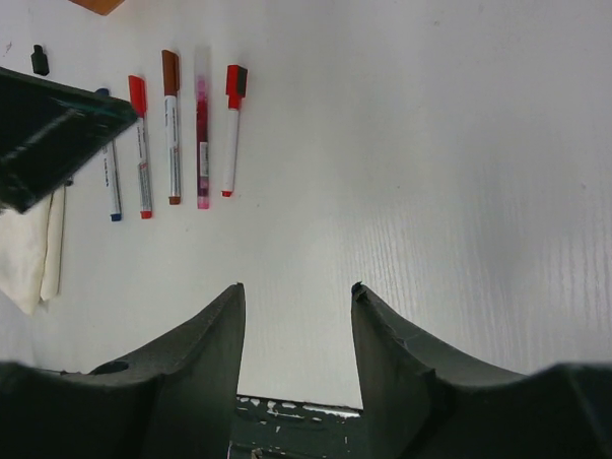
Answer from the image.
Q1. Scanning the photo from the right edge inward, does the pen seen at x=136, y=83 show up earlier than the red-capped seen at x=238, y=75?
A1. no

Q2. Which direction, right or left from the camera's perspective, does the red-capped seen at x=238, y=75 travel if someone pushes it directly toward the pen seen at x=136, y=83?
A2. left

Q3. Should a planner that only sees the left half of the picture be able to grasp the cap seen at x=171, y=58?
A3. yes

